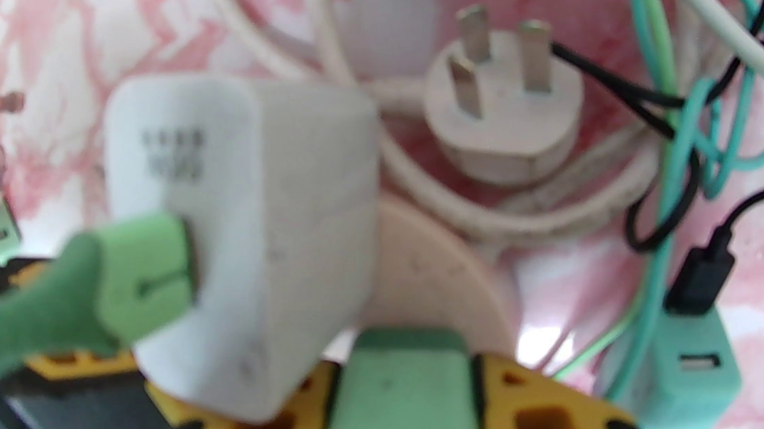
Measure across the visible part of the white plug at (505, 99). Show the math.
Real span ≈ 3.6 cm
Endpoints: (426, 79), (578, 119)
Span in the image = √((578 - 426)² + (119 - 79)²) = 157 px
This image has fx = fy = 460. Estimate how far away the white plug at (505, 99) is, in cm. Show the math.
Depth = focal length · real span / span in the image = 460 · 3.6 / 157 = 10.5 cm
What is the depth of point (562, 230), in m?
0.12
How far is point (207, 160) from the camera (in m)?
0.06
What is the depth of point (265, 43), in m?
0.13
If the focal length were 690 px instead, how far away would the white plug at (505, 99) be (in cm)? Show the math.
Depth = focal length · real span / span in the image = 690 · 3.6 / 157 = 15.8 cm
